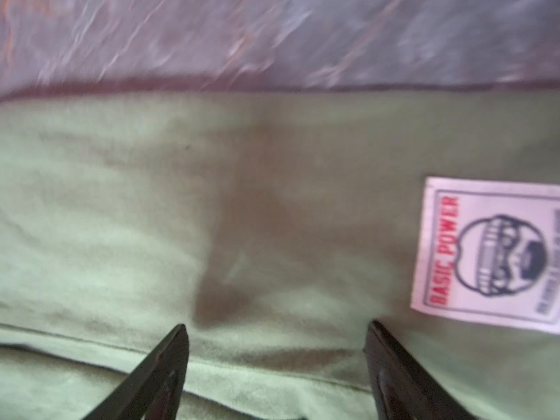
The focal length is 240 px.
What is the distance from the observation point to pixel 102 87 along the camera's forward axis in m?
0.10

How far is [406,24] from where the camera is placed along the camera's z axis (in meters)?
0.08

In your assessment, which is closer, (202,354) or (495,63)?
(495,63)

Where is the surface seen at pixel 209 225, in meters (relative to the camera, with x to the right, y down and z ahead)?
(-0.031, 0.006, 0.104)

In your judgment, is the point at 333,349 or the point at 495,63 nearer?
the point at 495,63

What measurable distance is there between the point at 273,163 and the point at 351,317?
0.07 metres

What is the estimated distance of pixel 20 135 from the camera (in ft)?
0.37

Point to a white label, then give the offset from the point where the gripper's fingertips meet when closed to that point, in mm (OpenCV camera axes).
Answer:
(502,254), offset (80, -34, -12)

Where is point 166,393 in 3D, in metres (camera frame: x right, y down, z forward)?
(-0.039, 0.058, 0.080)

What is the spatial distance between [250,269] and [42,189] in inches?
4.33

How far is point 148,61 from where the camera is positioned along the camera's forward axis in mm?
97

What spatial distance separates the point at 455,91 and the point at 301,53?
5.4 centimetres

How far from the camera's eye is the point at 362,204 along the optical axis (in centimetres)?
9.0

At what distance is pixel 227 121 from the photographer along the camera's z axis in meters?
0.10

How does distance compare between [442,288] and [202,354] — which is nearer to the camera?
[442,288]

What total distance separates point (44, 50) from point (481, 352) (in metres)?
0.22

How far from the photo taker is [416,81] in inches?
3.17

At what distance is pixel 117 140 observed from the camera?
10.4 cm
